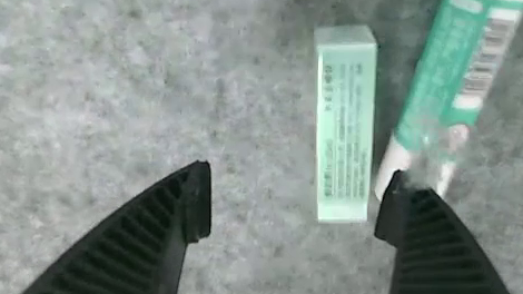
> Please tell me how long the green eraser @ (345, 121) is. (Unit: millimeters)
62 mm
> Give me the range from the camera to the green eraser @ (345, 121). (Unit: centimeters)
14.7 cm
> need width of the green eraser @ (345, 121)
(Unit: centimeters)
1.7 cm
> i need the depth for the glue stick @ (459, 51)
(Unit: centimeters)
13.5 cm
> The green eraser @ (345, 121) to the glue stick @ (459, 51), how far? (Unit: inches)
1.4 in
